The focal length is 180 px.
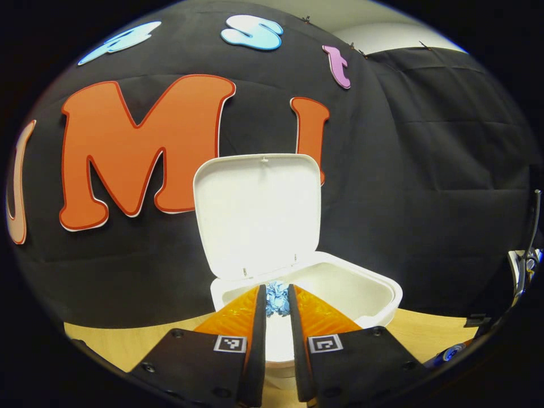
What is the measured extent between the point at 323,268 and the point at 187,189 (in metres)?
0.282

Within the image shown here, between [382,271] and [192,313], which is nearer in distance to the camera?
[192,313]

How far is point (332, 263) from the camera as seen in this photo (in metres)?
0.271

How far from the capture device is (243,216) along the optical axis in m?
0.246

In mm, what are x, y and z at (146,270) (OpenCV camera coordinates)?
(-235, 138, 257)

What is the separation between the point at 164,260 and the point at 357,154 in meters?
0.689

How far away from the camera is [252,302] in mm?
109

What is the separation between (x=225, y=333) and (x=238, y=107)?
39.4 cm

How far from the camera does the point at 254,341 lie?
0.206ft

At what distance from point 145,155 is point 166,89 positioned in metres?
0.147

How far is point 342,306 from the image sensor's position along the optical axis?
24.2 cm

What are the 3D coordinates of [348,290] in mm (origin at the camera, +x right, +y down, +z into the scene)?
(119, 153, 237)

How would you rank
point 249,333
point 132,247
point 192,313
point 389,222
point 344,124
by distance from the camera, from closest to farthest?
point 249,333 < point 132,247 < point 192,313 < point 344,124 < point 389,222

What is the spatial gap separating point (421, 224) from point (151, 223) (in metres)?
0.998

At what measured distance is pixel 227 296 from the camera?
0.217 metres

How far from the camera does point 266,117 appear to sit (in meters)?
0.364

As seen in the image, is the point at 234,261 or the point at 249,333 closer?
the point at 249,333

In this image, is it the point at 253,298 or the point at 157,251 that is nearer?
the point at 253,298

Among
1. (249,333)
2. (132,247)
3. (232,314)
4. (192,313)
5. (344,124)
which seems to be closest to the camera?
(249,333)

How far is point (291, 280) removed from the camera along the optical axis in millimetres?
274

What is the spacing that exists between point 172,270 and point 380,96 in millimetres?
1125

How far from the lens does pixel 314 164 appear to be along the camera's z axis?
27.3 centimetres

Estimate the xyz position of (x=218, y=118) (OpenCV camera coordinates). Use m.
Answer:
(-0.102, -0.184, 0.300)
